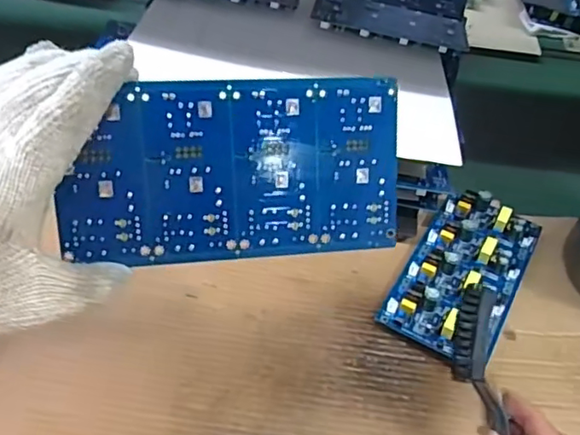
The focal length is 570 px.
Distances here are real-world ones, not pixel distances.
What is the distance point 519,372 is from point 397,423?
12.8 cm

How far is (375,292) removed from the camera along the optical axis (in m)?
0.55

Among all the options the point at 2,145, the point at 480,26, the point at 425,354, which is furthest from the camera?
the point at 480,26

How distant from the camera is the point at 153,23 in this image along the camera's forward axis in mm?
667

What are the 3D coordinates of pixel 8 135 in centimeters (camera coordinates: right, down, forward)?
(-12.7, -3.7, 26.2)

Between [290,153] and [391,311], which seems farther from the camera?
[391,311]

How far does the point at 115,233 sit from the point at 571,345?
1.397 feet

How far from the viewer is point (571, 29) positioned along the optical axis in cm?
94.2

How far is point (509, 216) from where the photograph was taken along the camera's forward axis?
57.8cm

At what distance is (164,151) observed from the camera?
0.32 m

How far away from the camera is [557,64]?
35.67 inches

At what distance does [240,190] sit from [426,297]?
0.25 metres

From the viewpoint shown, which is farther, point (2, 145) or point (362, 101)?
point (362, 101)

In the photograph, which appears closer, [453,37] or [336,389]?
[336,389]

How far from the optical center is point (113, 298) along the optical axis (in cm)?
49.6

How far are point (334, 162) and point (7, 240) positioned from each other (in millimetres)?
177

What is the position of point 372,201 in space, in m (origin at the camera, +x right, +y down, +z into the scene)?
(0.050, -0.010, 0.347)

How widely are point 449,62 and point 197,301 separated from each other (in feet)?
1.40

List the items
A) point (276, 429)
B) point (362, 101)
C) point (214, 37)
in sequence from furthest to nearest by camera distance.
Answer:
point (214, 37) > point (276, 429) > point (362, 101)

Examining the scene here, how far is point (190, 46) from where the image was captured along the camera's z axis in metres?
0.68

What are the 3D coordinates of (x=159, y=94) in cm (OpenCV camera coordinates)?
(-7.1, -6.7, 31.5)

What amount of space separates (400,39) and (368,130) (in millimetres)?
406

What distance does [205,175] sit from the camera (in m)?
0.33
